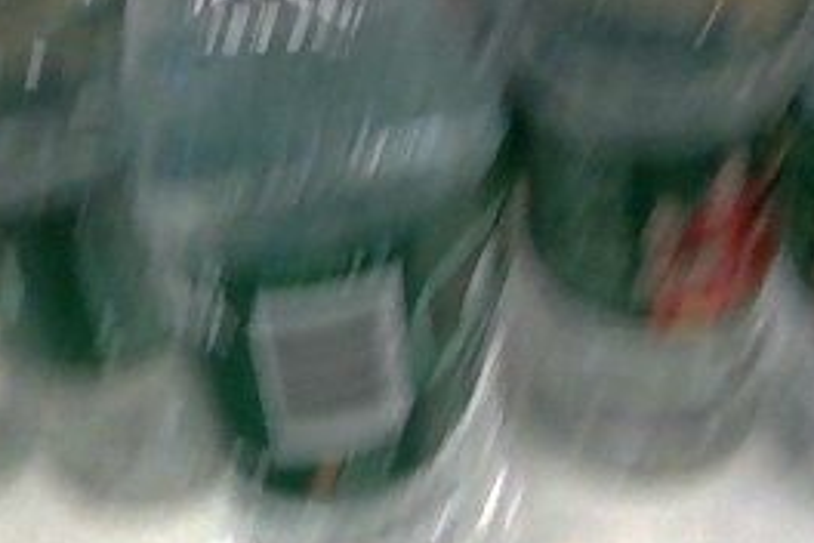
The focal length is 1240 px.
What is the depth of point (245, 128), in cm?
17.2
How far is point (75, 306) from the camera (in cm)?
27.5
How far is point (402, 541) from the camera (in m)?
0.22
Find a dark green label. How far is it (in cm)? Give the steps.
Position in the image: (652, 236)
Endpoints: (529, 226), (776, 232)
Span in pixels = √((776 − 529)² + (232 − 226)²) = 247 px
Actual span ≈ 5.4 cm
Distance from the camera = focal length × actual span / span in pixels = 1240 × 5.4 / 247 = 27.1 cm
